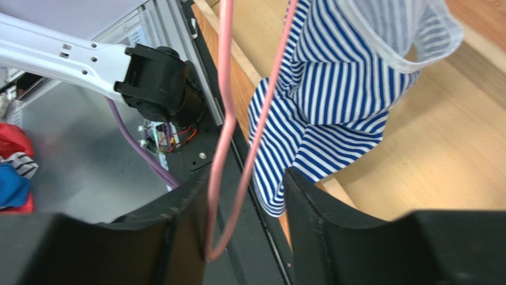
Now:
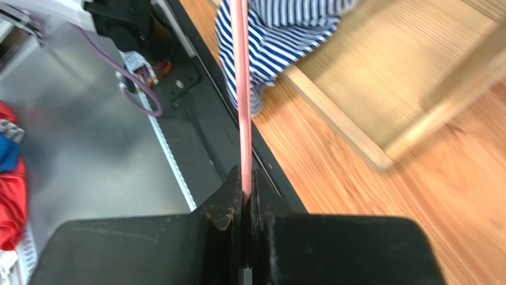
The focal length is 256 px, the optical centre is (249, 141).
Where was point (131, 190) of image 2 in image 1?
hidden
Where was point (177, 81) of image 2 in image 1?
[201, 153]
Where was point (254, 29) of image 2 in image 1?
[291, 125]
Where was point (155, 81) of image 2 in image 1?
[177, 146]
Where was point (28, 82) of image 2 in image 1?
[51, 114]
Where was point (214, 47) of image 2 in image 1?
[244, 122]
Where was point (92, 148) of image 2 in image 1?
[103, 201]
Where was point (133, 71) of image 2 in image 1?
[156, 127]
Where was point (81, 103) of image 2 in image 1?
[99, 149]
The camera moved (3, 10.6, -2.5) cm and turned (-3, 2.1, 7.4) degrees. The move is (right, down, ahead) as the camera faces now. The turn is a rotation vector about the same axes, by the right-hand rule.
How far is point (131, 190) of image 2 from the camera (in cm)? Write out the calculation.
Same point in image 1: hidden, so can't triangulate
Depth by eye ≈ 43.6 cm
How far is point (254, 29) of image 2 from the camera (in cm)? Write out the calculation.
Same point in image 1: (291, 125)
Lens distortion: small
With the camera's turn undone = (291, 125) rotated by (3, -2.1, -7.4) degrees = (278, 107)
Disparity in y = 107 - 29 = 78 px
Pixels from centre = 107 - 141 = -34 px
Depth = (focal length · move down - pixels from centre · move ahead) / disparity = (256 · 10.6 - (-34) · (-2.5)) / 78 = (2713.6 - 85) / 78 = 2628.6 / 78 = 33.7 cm
